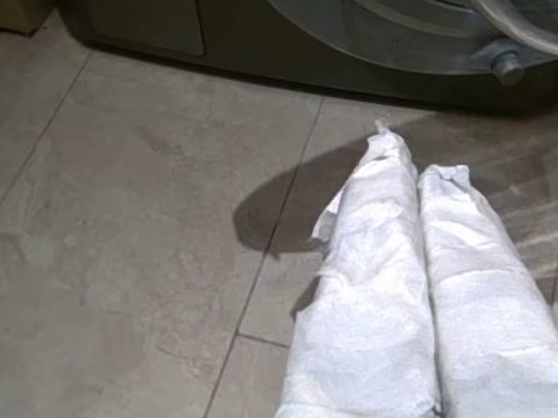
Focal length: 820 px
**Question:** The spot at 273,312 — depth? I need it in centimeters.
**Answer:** 99.2 centimeters.

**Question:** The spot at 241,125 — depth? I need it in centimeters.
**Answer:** 117.5 centimeters.

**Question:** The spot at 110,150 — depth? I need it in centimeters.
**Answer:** 116.2 centimeters.

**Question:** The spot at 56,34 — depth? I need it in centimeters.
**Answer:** 131.2 centimeters.

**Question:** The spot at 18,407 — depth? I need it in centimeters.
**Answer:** 94.5 centimeters.

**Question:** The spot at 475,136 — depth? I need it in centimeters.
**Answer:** 113.0 centimeters.

